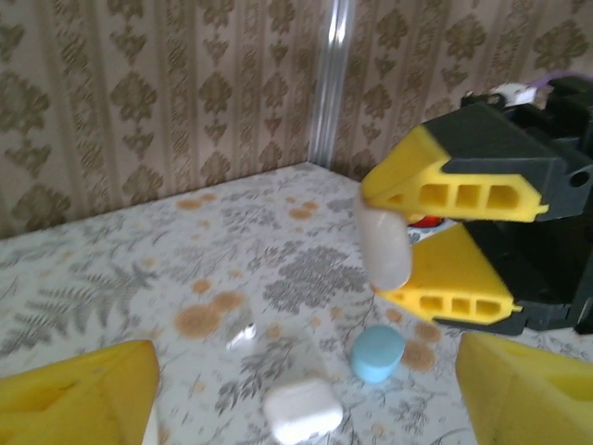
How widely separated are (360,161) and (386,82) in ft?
0.57

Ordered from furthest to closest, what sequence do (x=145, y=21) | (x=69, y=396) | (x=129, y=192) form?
(x=129, y=192) → (x=145, y=21) → (x=69, y=396)

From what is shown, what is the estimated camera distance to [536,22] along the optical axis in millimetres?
534

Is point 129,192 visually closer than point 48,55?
No

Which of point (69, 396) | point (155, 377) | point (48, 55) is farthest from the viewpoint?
point (48, 55)

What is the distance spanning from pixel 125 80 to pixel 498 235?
0.51 meters

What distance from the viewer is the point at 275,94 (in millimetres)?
714

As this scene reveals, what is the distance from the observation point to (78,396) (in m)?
0.06

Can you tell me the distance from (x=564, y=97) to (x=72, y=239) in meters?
0.52

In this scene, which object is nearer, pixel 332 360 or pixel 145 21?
pixel 332 360

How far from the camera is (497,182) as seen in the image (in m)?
0.12

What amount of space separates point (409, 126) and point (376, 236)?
62.8 centimetres

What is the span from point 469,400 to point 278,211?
0.53 metres

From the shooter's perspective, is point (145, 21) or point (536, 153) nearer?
point (536, 153)

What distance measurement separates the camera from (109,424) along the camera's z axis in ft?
0.24

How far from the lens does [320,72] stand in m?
0.78

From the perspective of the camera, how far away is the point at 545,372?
0.07 m

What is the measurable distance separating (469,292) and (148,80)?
1.712 feet

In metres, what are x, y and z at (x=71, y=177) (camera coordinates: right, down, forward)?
(-0.314, -0.063, 0.494)

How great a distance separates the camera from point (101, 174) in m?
0.52

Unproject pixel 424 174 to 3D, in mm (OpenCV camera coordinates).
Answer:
(46, -18, 132)

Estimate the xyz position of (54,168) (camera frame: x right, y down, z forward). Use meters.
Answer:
(-0.325, -0.072, 0.473)

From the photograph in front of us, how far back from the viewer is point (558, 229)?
0.15 metres
